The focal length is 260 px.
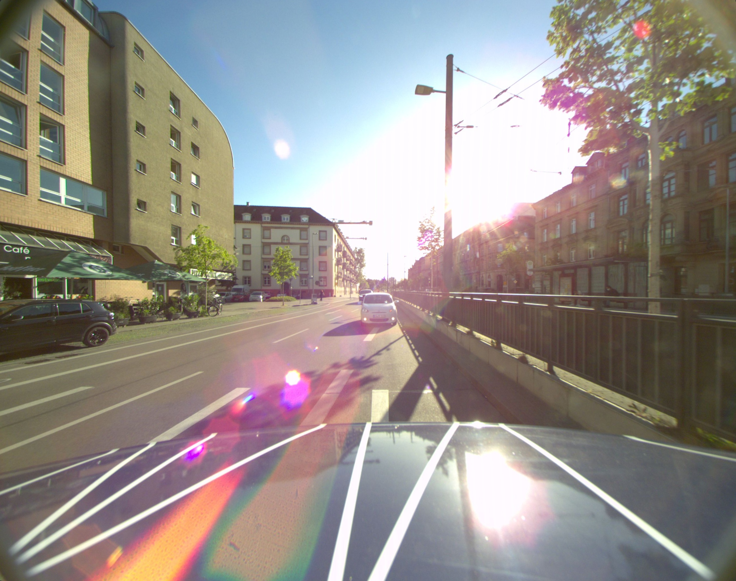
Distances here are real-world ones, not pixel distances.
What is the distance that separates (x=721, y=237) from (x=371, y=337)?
98.0 feet

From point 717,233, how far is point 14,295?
4136cm

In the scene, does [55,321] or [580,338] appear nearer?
[580,338]

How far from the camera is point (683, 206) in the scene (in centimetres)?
2178

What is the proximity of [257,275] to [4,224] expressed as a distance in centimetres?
4004

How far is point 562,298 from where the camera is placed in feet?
63.4

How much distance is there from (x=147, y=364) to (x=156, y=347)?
8.65 feet

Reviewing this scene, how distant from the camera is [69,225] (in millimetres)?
14569

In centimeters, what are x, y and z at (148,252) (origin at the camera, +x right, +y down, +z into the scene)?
(-1639, -306, 1920)

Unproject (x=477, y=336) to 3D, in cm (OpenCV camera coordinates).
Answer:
(236, 94, 565)

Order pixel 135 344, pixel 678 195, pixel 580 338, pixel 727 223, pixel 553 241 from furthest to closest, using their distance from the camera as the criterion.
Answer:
pixel 553 241, pixel 678 195, pixel 727 223, pixel 135 344, pixel 580 338

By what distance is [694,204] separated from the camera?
2170 cm

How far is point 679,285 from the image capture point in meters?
23.4

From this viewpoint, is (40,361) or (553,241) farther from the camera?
(553,241)

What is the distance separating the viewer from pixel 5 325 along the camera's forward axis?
6618 millimetres

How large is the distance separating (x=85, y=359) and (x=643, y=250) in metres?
37.1

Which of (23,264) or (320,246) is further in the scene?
(320,246)

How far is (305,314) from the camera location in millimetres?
20283

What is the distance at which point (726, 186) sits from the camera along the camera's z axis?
17.8m

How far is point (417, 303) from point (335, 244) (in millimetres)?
42216

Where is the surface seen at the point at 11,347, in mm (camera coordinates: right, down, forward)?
(-9272, 1399, 6696)

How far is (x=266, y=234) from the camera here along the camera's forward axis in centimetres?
5198

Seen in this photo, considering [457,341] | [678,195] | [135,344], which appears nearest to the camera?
[457,341]
